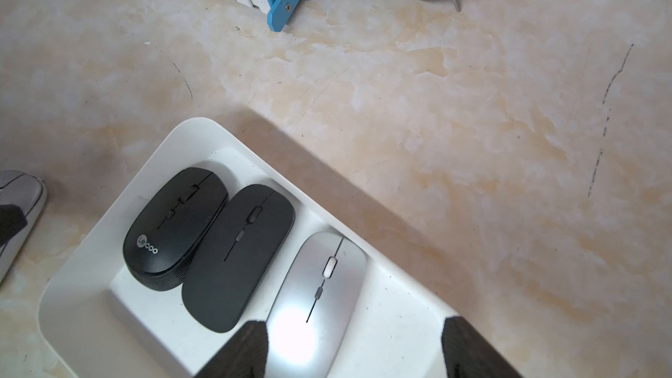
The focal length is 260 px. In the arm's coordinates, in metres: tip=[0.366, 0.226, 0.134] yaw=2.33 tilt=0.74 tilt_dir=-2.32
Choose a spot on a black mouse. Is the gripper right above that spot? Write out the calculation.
Black mouse: at (250, 228)
Going straight down, the gripper lands at: (360, 301)
Error right in the picture ≈ -0.084 m
Error up in the picture ≈ 0.051 m
Picture right, in the arm's axes = (cos(yaw), sin(yaw)) = (cos(2.33), sin(2.33)) = (-0.688, 0.725)
Picture up, in the arm's axes = (-sin(yaw), cos(yaw)) = (-0.725, -0.688)
Move = error right · picture right + error up · picture up = -0.084 · (-0.688, 0.725) + 0.051 · (-0.725, -0.688) = (0.021, -0.096) m
New position = tip + move = (0.366, 0.226) + (0.021, -0.096) = (0.387, 0.130) m
Length of the move = √(0.021² + (-0.096)²) = 0.098 m
Lined up (within 0.02 m)? 0.098 ≥ 0.02, so no
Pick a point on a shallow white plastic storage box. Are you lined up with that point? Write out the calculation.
Shallow white plastic storage box: at (122, 332)
Going straight down, the gripper lands at: (360, 301)
Error right in the picture ≈ -0.200 m
Error up in the picture ≈ -0.026 m
Picture right, in the arm's axes = (cos(yaw), sin(yaw)) = (cos(2.33), sin(2.33)) = (-0.688, 0.725)
Picture up, in the arm's axes = (-sin(yaw), cos(yaw)) = (-0.725, -0.688)
Move = error right · picture right + error up · picture up = -0.200 · (-0.688, 0.725) + (-0.026) · (-0.725, -0.688) = (0.156, -0.127) m
New position = tip + move = (0.366, 0.226) + (0.156, -0.127) = (0.522, 0.099) m
Length of the move = √(0.156² + (-0.127)²) = 0.201 m
Lined up (within 0.02 m)? 0.201 ≥ 0.02, so no
